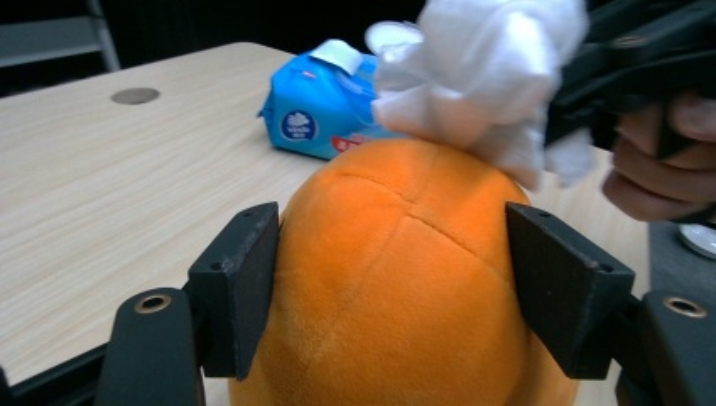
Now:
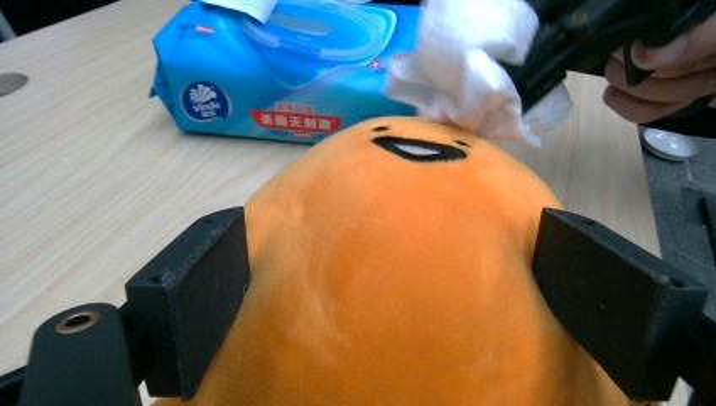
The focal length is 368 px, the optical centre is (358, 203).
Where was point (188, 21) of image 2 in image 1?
[297, 67]
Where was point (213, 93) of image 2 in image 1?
[306, 120]
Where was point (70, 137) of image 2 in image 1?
[189, 138]
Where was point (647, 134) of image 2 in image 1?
[685, 229]
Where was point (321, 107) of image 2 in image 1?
hidden
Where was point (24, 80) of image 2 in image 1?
[157, 94]
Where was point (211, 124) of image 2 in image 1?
[298, 143]
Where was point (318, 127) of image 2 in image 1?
hidden
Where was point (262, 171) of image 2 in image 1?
hidden
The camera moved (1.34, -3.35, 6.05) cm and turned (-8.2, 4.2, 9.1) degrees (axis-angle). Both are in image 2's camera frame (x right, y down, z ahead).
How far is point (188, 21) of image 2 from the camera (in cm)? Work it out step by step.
In image 1: (297, 67)
Lens distortion: small
Without the rotation = (297, 67) rotated by (8.2, -4.2, -9.1) degrees = (237, 15)
Disparity in x = 237 - 188 = 49 px
Pixels from centre = 237 - 358 = -121 px
Depth = (focal length × move right - pixels from centre × move ahead) / disparity = (368 × 1.34 - (-121) × 6.05) / 49 = (493.12 - (-732.05)) / 49 = 1225.17 / 49 = 25.0 cm
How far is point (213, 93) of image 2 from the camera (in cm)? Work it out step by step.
In image 1: (306, 120)
Lens distortion: small
Without the rotation = (306, 120) rotated by (8.2, -4.2, -9.1) degrees = (258, 73)
Disparity in x = 258 - 213 = 45 px
Pixels from centre = 258 - 358 = -100 px
Depth = (focal length × move right - pixels from centre × move ahead) / disparity = (368 × 1.34 - (-100) × 6.05) / 45 = (493.12 - (-605)) / 45 = 1098.12 / 45 = 24.4 cm
